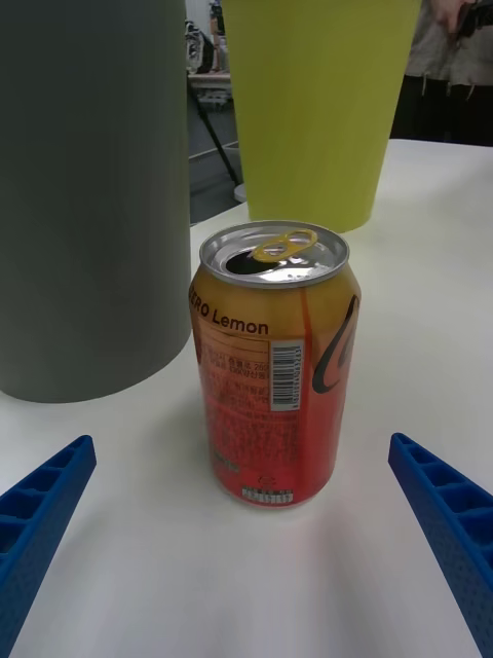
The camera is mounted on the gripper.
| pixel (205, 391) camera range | 7 inches |
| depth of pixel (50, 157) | 7 inches |
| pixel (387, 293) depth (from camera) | 14 inches |
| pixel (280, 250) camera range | 6 inches |
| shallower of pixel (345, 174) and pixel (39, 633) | Pixel (39, 633) |
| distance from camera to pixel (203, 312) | 5 inches |
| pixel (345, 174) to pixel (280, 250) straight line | 13 inches |
